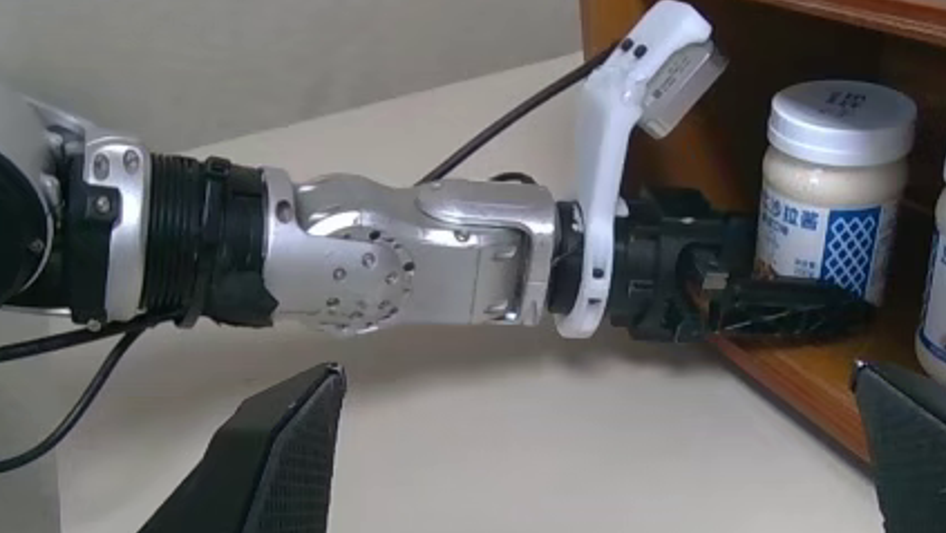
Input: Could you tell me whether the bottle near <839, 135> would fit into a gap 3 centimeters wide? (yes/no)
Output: No
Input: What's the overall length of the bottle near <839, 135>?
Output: 7.7 centimeters
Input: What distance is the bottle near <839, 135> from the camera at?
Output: 31.7 centimeters
